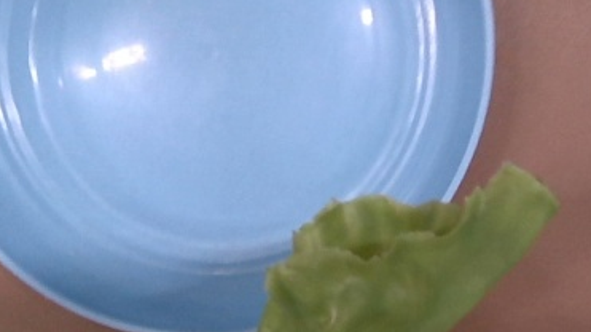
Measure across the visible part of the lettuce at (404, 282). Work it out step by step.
Actual size ~ 4.1 cm
Edge pixels: (302, 228), (465, 315)
Apparent size = sqrt((465 - 302)**2 + (315 - 228)**2) = 185 px
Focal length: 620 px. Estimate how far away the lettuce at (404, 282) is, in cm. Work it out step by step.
Depth = focal length * actual size / apparent size = 620 * 4.1 / 185 = 13.7 cm
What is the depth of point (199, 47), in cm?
21.9
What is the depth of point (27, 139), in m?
0.212
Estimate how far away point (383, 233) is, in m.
0.140
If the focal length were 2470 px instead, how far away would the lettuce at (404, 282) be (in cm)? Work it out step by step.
Depth = focal length * actual size / apparent size = 2470 * 4.1 / 185 = 54.7 cm
